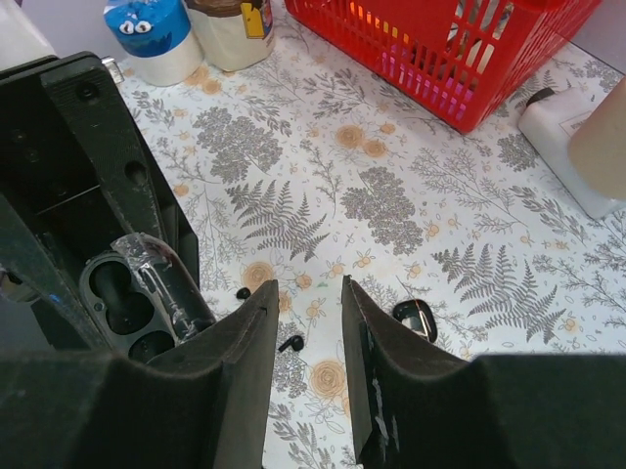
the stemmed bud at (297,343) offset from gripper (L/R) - Left by 0.7 inches
